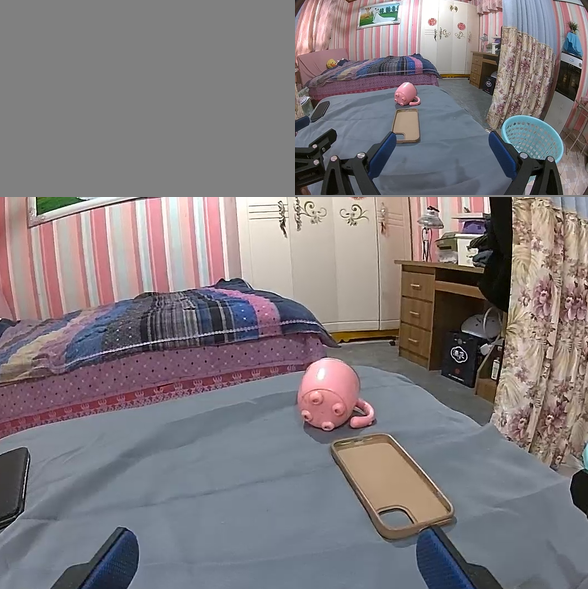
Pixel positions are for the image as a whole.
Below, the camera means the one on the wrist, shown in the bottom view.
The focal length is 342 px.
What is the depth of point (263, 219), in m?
2.233
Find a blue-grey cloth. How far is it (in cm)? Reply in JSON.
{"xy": [221, 503], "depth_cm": 30.8}
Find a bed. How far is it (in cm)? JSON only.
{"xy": [99, 344], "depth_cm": 113.4}
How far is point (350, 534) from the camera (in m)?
0.267
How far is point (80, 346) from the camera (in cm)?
111.9
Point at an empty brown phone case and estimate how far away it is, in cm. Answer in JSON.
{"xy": [392, 485], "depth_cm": 31.5}
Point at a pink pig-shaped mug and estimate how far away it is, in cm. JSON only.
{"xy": [329, 397], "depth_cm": 39.8}
